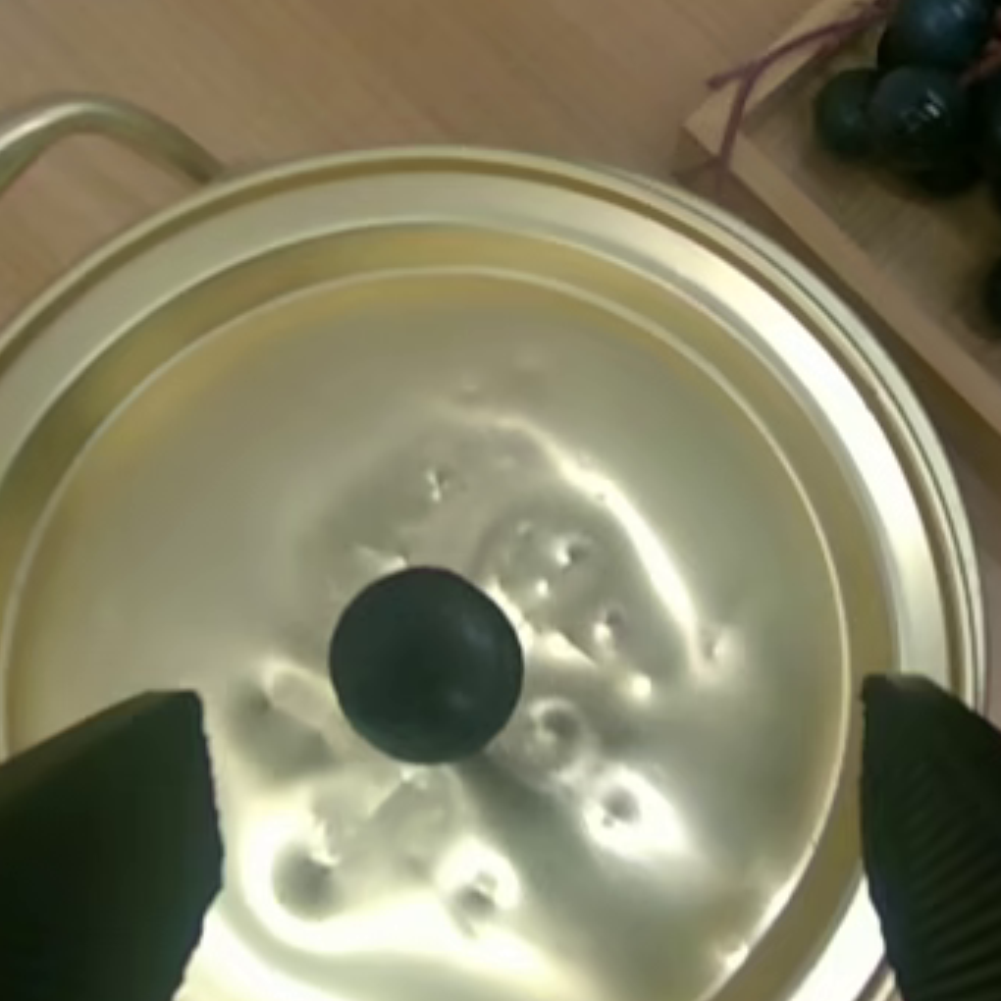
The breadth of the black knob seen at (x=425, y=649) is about 2.6 centimetres.
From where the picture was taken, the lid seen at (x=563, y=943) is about 17.0 centimetres away.
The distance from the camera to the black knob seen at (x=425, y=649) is 15.1 centimetres.
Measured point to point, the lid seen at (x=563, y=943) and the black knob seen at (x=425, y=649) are 5.3 centimetres apart.
